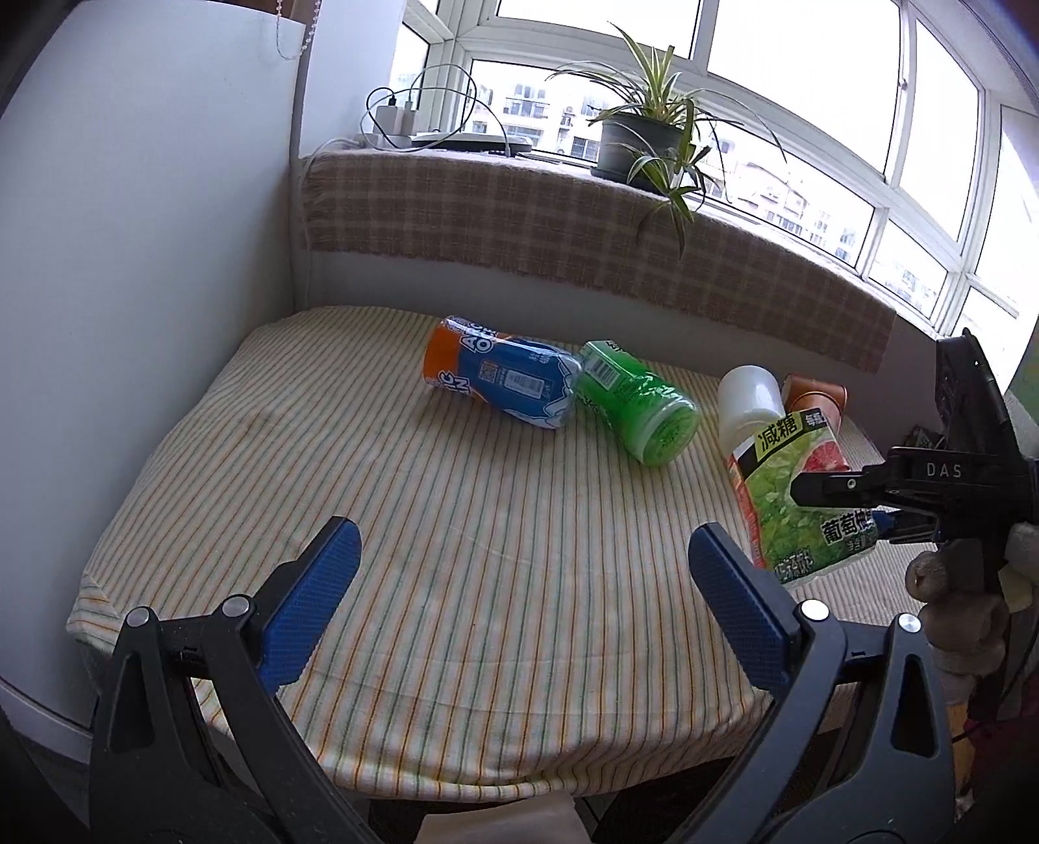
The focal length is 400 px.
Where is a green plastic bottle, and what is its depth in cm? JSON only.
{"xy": [654, 420], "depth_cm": 28.7}
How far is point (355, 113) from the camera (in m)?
0.471
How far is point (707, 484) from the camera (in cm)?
31.9
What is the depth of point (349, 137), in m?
0.483
